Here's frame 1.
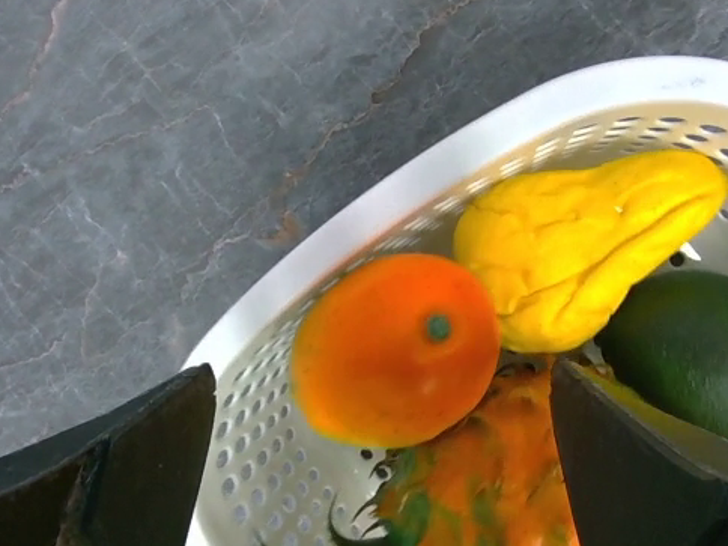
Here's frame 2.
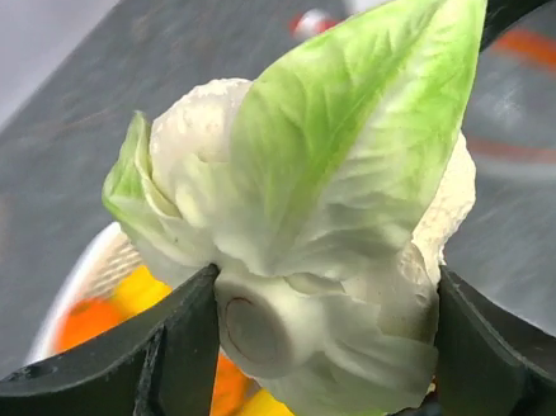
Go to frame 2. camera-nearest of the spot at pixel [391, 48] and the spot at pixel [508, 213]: spot at pixel [391, 48]
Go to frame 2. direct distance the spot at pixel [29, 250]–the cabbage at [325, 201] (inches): 21.0
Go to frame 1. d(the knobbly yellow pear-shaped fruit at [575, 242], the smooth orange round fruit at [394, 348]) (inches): 2.8
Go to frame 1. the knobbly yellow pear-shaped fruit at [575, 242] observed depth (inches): 7.2
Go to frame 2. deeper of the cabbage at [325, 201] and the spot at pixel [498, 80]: spot at pixel [498, 80]
